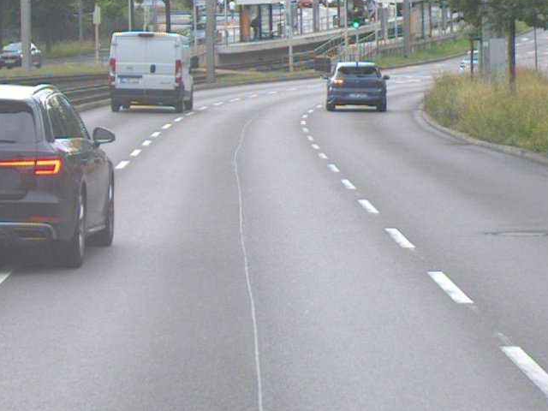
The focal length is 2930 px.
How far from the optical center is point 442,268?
22.5 m

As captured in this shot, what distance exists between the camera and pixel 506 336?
16.8m

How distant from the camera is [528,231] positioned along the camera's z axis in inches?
1078

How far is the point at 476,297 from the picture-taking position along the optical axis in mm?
19503

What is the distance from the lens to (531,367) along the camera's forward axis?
15.1 metres

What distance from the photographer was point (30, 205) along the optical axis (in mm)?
20999
